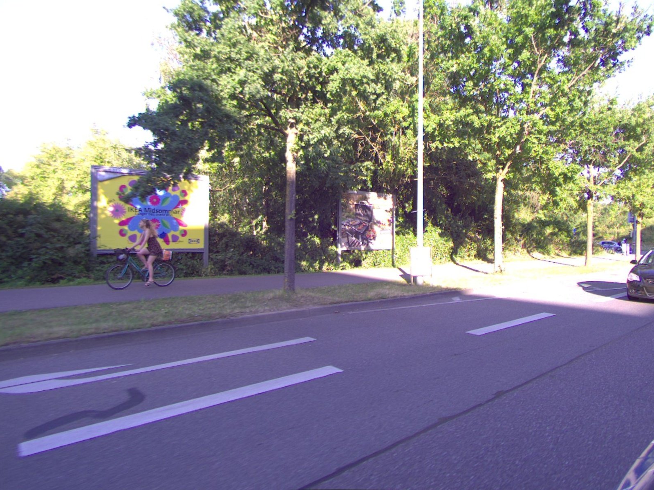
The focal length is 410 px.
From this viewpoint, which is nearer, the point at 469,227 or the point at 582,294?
the point at 582,294

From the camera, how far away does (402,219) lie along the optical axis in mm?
24741

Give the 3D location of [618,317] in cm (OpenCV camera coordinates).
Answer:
(579, 138, 791)

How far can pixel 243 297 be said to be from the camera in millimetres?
9070

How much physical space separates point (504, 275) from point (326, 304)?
30.0 ft

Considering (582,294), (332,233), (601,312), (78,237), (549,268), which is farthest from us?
(332,233)

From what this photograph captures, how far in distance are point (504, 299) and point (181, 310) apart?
25.4ft

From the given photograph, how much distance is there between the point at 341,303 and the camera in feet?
28.7

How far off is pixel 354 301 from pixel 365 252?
1146cm

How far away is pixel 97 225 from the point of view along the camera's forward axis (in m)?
13.8

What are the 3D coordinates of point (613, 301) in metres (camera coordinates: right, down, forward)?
(7.09, 1.36, 9.84)

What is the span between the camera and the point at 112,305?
828 centimetres

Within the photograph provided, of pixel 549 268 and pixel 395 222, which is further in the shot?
pixel 395 222

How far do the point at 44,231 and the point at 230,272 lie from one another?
5.97 metres

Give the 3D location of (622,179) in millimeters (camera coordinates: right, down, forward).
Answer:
(18296, -3887, 24513)

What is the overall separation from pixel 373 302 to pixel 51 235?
10.7 metres

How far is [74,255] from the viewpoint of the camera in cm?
1287

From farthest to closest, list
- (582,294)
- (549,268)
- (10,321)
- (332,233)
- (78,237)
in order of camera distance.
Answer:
(332,233) → (549,268) → (78,237) → (582,294) → (10,321)

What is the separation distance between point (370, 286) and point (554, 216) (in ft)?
110

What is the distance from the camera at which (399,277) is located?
1417cm

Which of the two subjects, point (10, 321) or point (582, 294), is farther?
point (582, 294)

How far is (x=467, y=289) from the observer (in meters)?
11.8

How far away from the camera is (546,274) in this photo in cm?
1586
